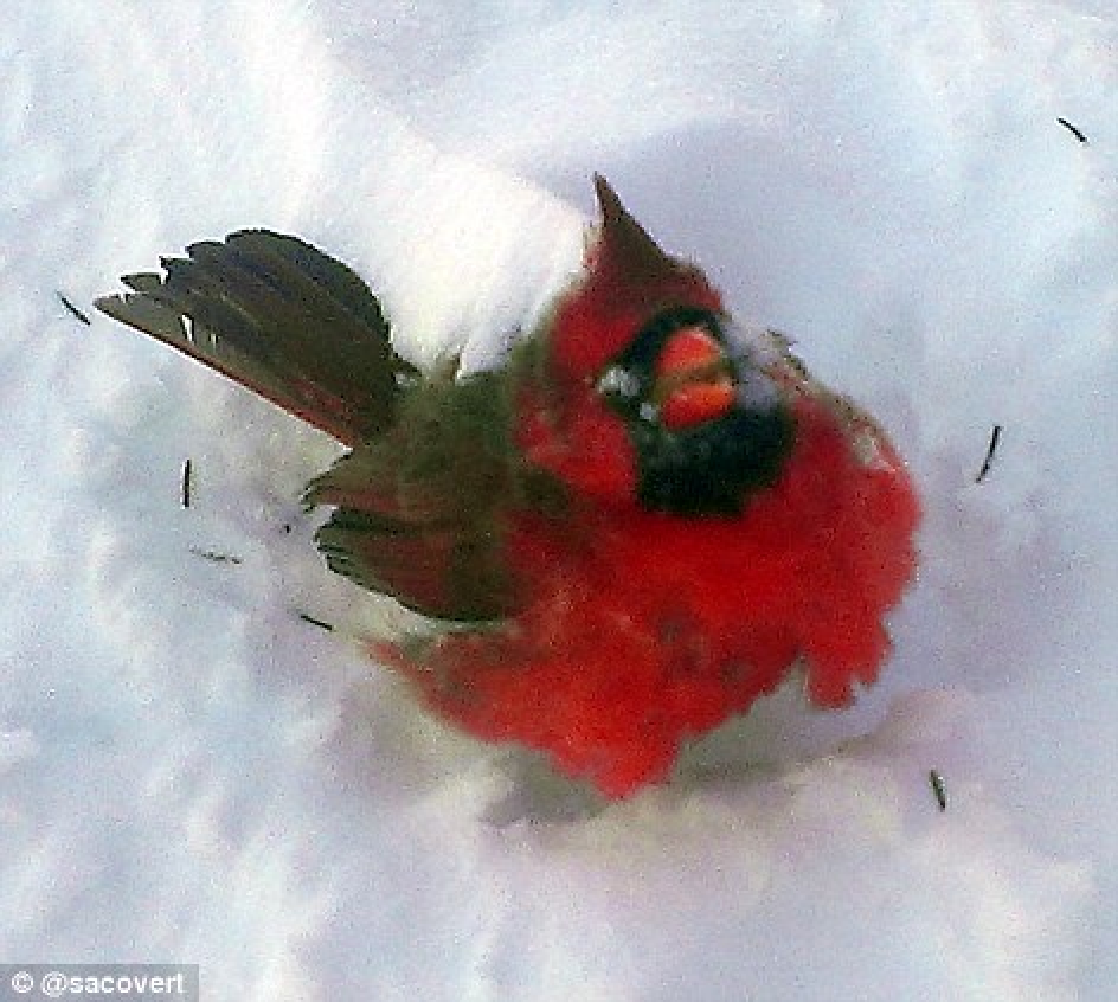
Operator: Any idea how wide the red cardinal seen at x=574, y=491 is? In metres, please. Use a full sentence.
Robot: The red cardinal seen at x=574, y=491 measures 0.098 metres across.
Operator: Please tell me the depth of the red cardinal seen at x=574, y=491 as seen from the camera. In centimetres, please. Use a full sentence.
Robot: The depth of the red cardinal seen at x=574, y=491 is 45.6 centimetres.
